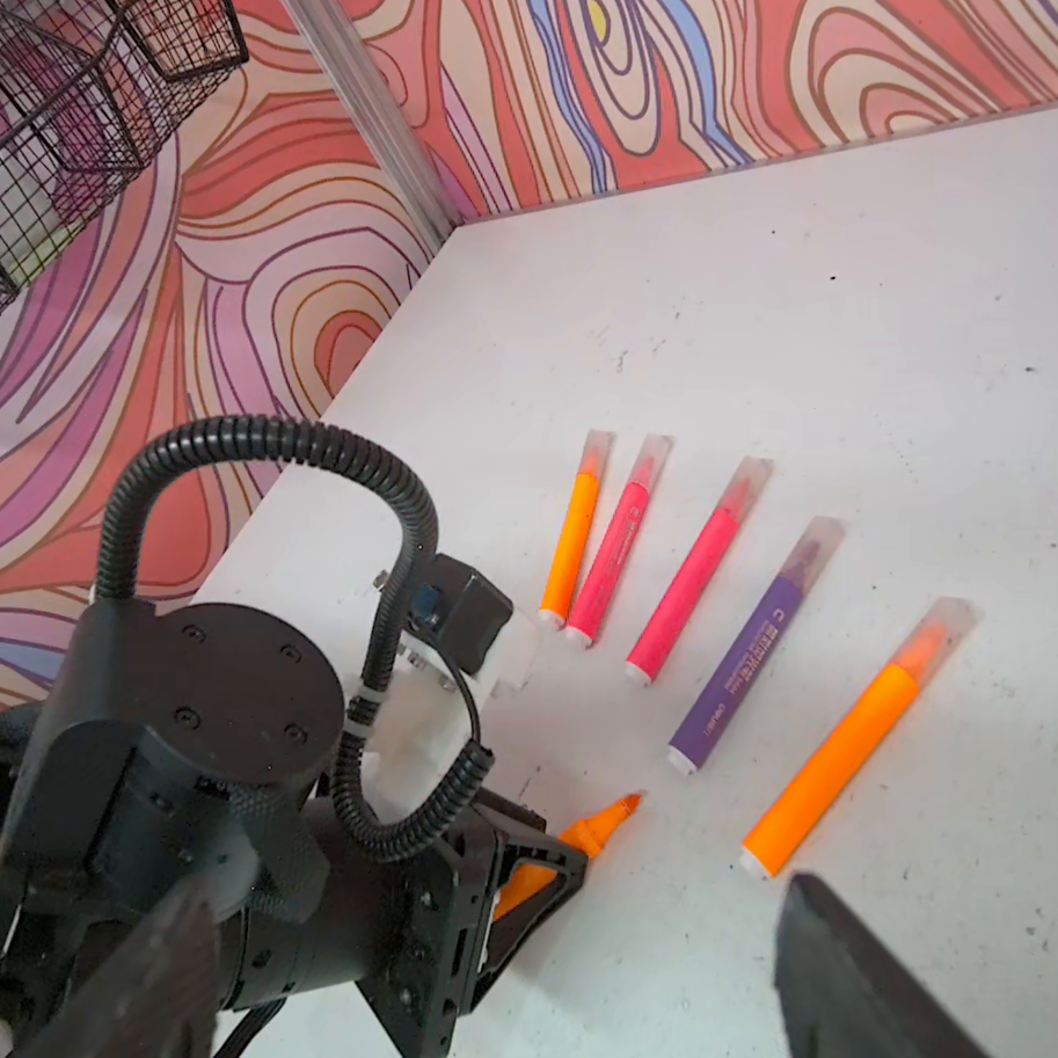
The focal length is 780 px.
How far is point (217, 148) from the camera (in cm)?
71.7
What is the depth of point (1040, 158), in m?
0.49
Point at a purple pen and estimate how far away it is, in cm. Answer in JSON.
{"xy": [709, 716], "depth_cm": 35.6}
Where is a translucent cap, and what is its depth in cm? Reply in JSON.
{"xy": [949, 619], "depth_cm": 33.9}
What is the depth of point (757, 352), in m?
0.50
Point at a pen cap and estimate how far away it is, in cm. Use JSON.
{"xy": [802, 567], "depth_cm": 38.4}
